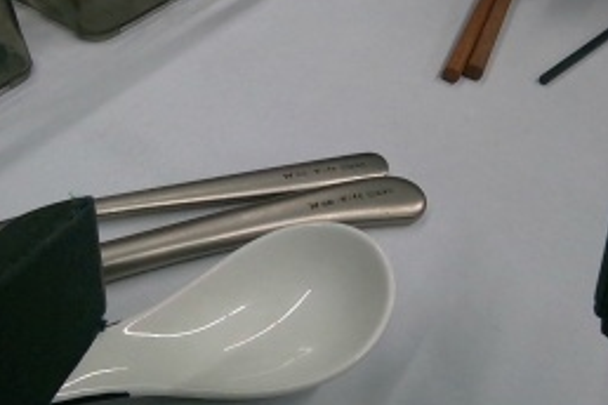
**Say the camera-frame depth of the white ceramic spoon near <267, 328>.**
13.0 centimetres from the camera.

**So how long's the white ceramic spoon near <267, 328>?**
Estimated 7.0 centimetres.

